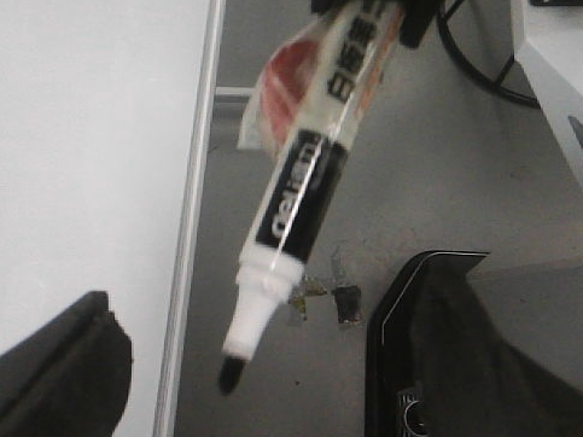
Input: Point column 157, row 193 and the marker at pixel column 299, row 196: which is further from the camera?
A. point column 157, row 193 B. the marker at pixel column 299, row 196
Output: A
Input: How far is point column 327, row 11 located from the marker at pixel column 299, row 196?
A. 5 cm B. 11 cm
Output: A
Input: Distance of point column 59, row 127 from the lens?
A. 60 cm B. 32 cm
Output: B
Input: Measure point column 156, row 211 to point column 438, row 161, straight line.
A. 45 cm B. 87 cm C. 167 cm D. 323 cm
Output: B
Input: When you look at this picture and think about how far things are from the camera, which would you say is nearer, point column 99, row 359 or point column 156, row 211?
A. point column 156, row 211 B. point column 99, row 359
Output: B
